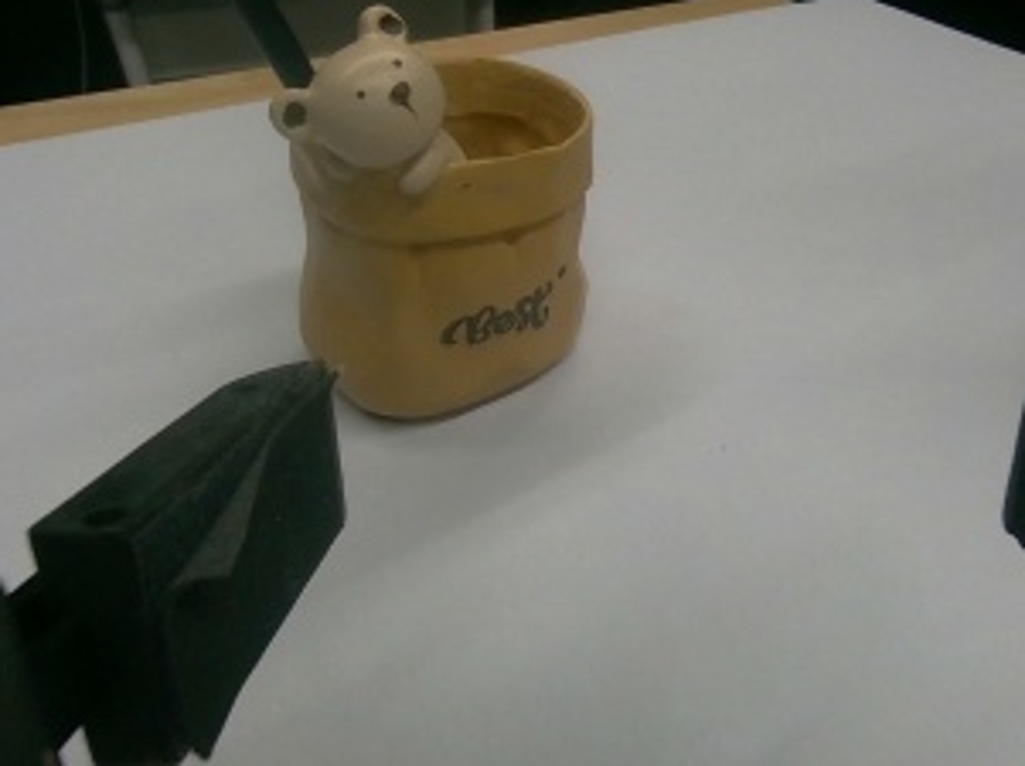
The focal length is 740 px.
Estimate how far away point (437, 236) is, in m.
0.17
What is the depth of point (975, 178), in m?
0.37
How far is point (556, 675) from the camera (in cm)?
15.9
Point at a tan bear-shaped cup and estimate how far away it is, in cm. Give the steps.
Pixel: (444, 240)
Opposite edges: (303, 226), (589, 184)
Size in the image = √((589 - 303)² + (226 - 184)²) = 289 px
Actual size ≈ 7.4 cm
Depth = focal length · actual size / size in the image = 740 · 7.4 / 289 = 18.9 cm
